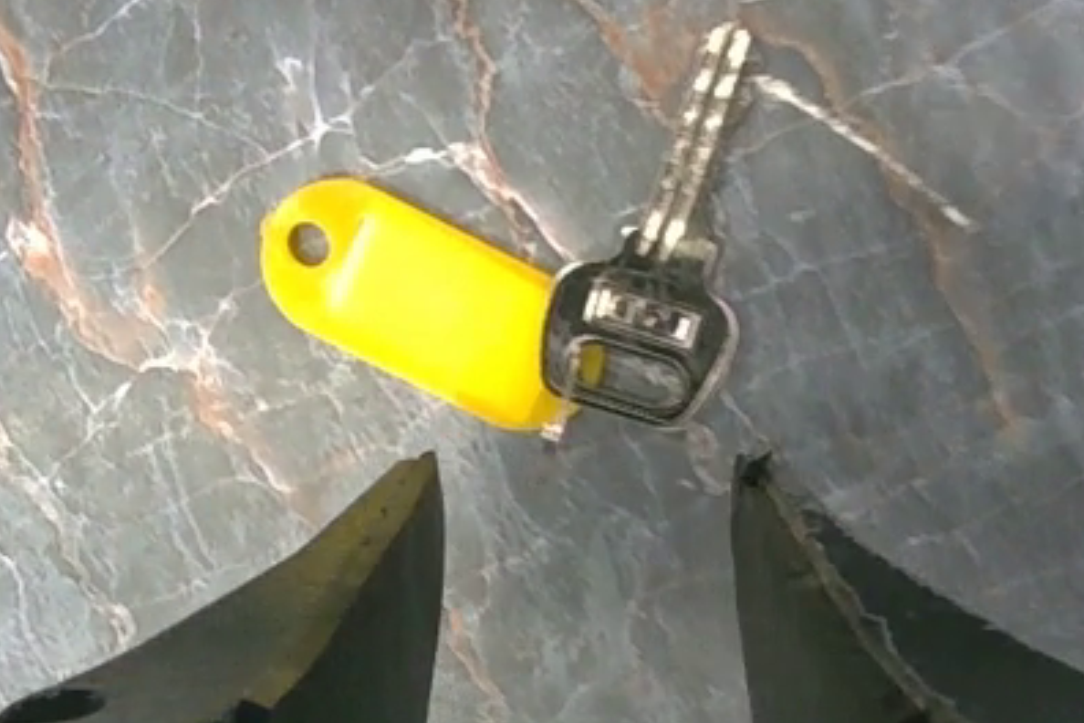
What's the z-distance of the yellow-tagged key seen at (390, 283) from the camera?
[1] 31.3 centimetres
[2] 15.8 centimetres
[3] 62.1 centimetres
2
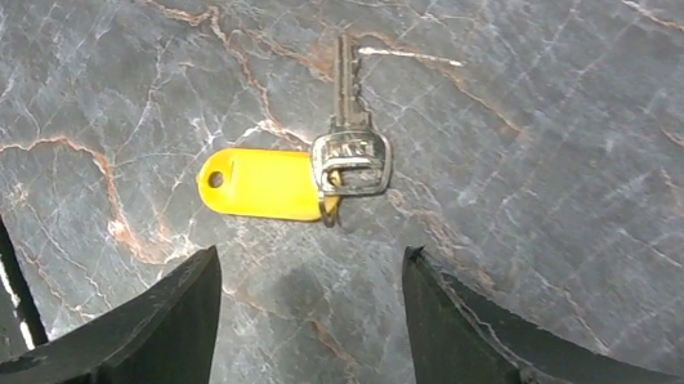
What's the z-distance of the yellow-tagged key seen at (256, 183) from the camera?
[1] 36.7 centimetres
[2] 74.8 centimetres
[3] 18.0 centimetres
3
